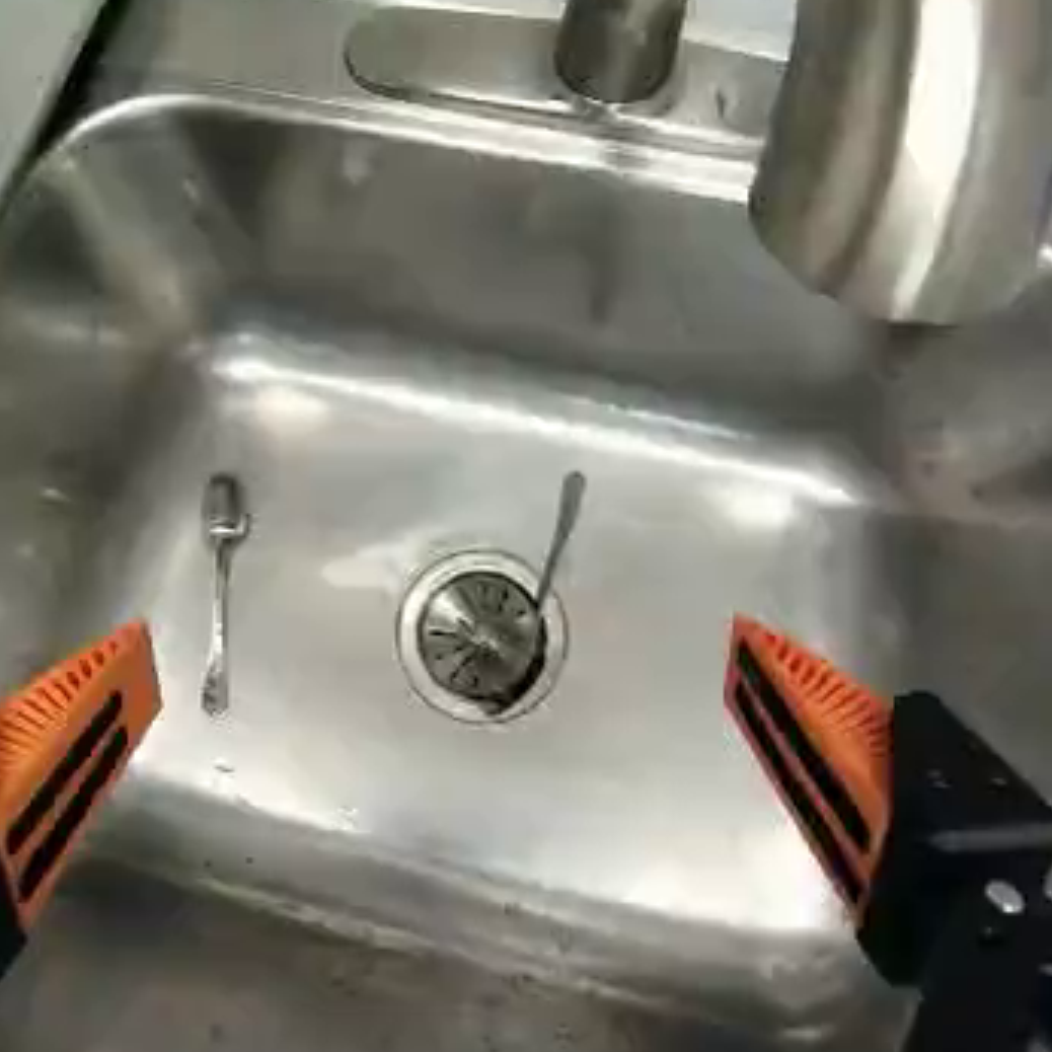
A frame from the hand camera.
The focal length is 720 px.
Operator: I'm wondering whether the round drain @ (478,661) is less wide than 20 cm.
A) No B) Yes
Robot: B)
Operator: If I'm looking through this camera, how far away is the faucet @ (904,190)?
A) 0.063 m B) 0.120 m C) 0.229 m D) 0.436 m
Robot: B)
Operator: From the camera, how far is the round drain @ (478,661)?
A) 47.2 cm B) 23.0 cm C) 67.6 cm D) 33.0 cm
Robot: A)
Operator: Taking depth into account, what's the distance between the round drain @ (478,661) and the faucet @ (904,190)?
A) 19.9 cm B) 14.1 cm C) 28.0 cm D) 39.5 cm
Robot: D)
